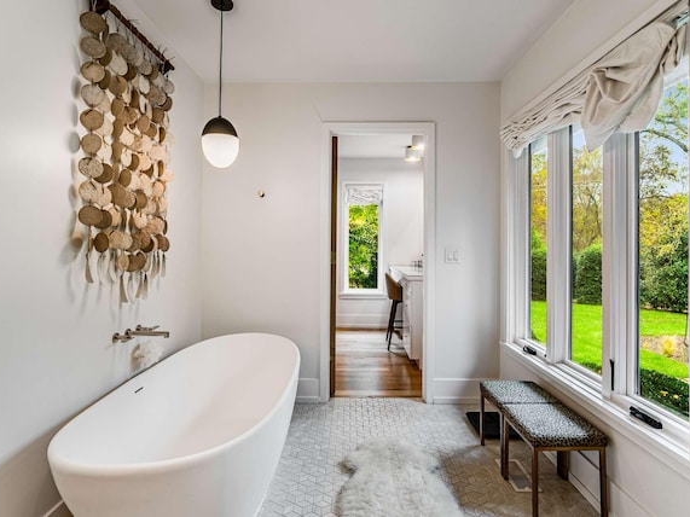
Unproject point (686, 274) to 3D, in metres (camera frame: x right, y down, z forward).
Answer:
(1.28, 0.06, 1.37)

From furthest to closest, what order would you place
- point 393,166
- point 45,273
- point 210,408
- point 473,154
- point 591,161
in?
point 393,166
point 473,154
point 210,408
point 591,161
point 45,273

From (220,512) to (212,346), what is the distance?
1.39 m

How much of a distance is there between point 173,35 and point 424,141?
185cm

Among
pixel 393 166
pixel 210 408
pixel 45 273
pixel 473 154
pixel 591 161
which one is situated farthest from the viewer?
pixel 393 166

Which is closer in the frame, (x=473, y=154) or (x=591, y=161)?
(x=591, y=161)

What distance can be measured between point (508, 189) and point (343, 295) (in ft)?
10.4

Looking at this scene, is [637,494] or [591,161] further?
[591,161]

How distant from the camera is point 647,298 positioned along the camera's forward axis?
1560mm

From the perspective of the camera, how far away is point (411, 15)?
6.73 feet

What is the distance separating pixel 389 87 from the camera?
2893 millimetres

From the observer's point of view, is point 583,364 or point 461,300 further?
point 461,300

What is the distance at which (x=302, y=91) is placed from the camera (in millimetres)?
2899

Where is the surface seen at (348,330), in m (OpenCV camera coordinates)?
(0.06, 1.04, 5.36)

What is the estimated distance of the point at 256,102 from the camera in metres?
2.91

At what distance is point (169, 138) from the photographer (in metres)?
2.27

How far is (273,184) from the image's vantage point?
2915 millimetres

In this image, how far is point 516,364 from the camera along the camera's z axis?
2591 millimetres

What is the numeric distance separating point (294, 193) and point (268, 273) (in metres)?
0.66

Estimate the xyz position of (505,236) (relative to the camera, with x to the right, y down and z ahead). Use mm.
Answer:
(1216, -169, 2780)

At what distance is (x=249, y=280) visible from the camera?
116 inches

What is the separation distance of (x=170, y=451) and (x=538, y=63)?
3106 mm

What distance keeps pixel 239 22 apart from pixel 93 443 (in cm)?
222
